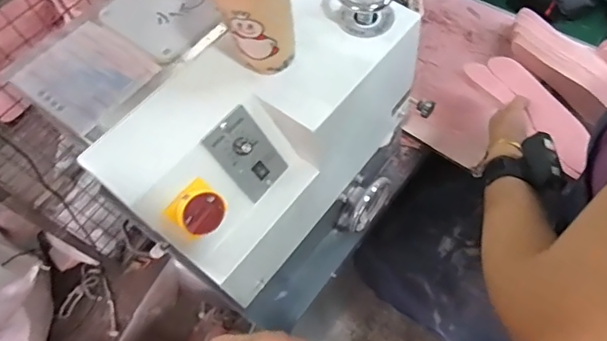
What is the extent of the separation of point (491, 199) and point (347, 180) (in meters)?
0.222

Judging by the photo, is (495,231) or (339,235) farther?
(339,235)

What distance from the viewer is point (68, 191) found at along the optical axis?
47.06 inches

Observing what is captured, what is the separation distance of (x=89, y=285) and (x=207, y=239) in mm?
1106

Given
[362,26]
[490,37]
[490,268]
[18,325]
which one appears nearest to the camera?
[490,268]

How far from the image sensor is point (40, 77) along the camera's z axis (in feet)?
1.918

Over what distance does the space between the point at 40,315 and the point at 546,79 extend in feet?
4.400

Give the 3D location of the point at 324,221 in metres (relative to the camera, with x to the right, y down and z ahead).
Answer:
(0.038, 0.081, 0.759)

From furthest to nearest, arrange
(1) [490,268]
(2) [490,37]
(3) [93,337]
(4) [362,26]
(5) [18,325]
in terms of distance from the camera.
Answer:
(3) [93,337] → (5) [18,325] → (2) [490,37] → (4) [362,26] → (1) [490,268]

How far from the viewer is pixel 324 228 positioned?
2.482 ft

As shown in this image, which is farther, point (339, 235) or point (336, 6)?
point (339, 235)

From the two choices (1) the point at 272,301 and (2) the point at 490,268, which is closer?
(2) the point at 490,268

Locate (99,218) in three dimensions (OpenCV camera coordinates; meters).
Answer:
(-0.493, 0.116, 1.227)

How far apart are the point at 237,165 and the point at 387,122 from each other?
0.256m

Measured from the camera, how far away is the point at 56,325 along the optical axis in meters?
1.447

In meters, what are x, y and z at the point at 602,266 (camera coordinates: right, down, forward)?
(0.211, 0.067, 0.309)

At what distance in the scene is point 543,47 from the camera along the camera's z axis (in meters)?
0.778

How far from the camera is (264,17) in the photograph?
0.450 m

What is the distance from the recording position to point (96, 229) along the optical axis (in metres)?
1.240

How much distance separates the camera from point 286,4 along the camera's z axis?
0.460 metres

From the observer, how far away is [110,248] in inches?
50.83

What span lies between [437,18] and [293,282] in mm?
567

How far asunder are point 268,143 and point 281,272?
0.265 meters
